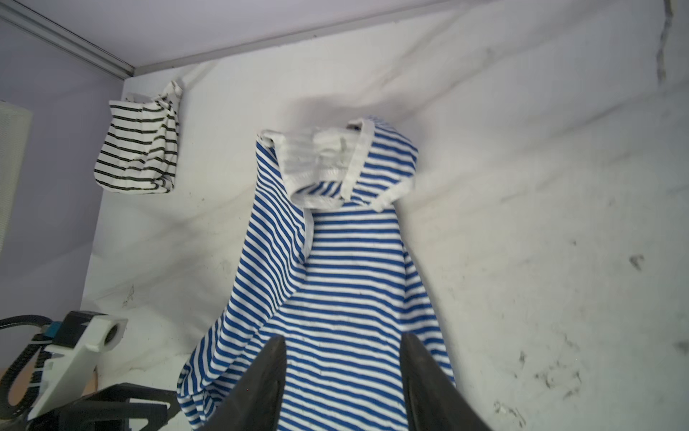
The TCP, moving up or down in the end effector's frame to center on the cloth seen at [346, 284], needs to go 10.4 centimeters down.
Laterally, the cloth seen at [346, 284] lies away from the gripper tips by 0.9 centimeters to the right.
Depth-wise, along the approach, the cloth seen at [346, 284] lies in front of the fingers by 14.4 centimeters.
